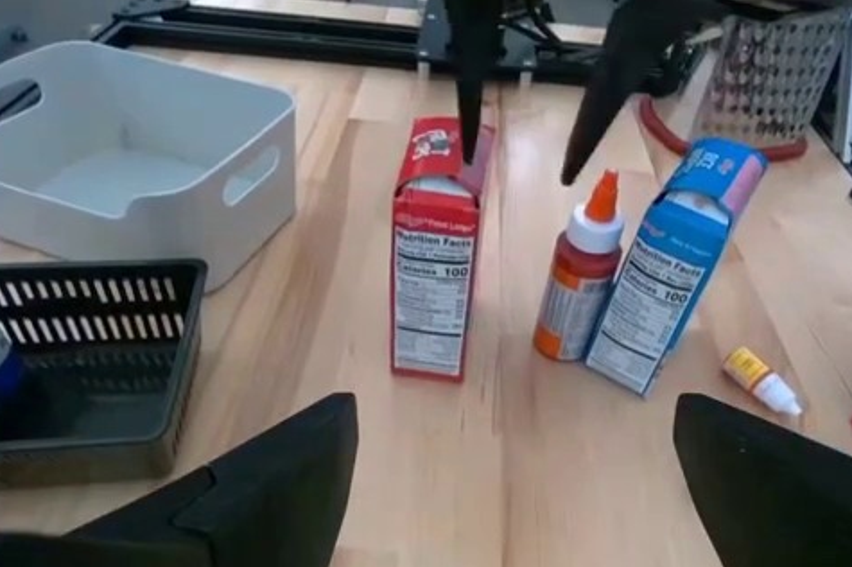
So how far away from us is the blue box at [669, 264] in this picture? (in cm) roughly 26.8 centimeters
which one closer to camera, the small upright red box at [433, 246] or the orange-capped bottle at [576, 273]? the small upright red box
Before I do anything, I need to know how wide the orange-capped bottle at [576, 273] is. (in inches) roughly 1.3 inches
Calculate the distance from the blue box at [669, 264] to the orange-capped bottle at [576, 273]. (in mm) roughly 51 millimeters
